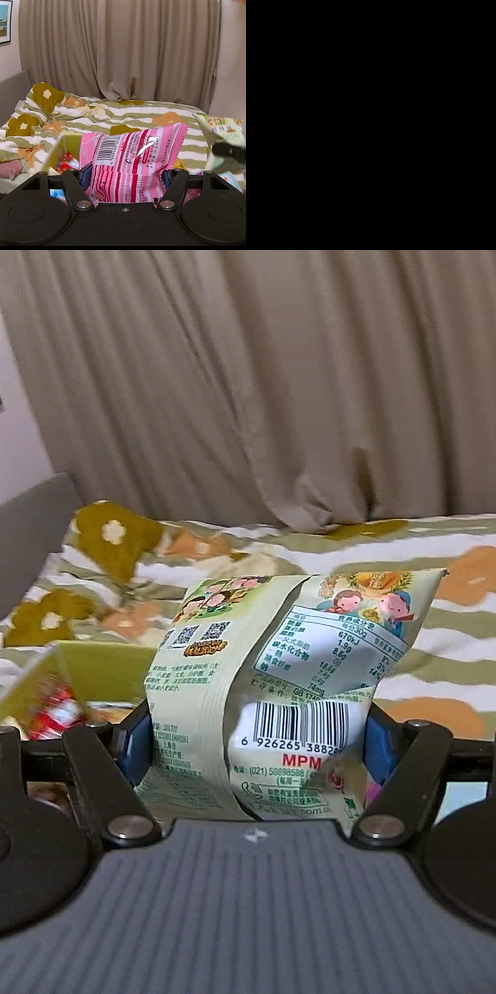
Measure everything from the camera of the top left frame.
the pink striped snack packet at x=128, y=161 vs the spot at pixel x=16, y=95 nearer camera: The pink striped snack packet at x=128, y=161
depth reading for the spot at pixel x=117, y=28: 106.7 centimetres
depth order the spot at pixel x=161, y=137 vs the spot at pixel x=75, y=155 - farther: The spot at pixel x=75, y=155
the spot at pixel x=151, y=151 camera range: 12.0 centimetres
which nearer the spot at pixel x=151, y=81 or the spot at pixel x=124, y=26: The spot at pixel x=124, y=26
